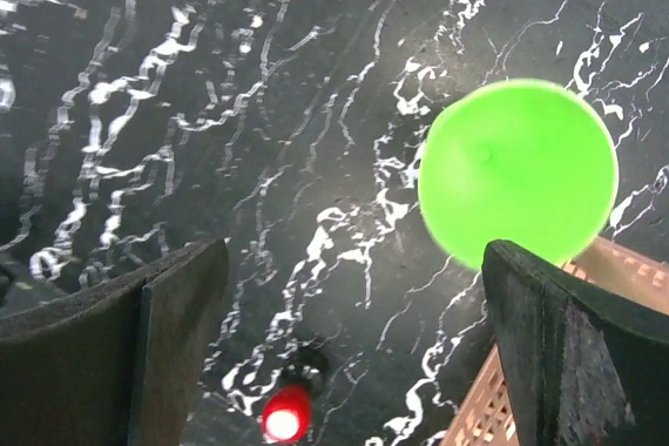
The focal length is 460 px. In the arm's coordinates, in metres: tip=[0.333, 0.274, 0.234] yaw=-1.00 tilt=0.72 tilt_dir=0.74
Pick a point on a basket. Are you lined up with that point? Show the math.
Basket: pixel (481, 444)
Spot straight below the gripper: (399, 169)
Error right in the picture: about 0.069 m
Error up in the picture: about -0.195 m
Picture right, in the arm's axes = (cos(yaw), sin(yaw)) = (cos(-1.00), sin(-1.00)) = (0.540, -0.841)
Picture up, in the arm's axes = (-sin(yaw), cos(yaw)) = (0.841, 0.540)
Move = error right * picture right + error up * picture up = 0.069 * (0.540, -0.841) + (-0.195) * (0.841, 0.540) = (-0.127, -0.163) m
Goal = tip + move = (0.333, 0.274) + (-0.127, -0.163) = (0.206, 0.111) m
Distance to move = sqrt((-0.127)^2 + (-0.163)^2) = 0.207 m
Lined up (within 0.02 m)? 0.207 >= 0.02, so no
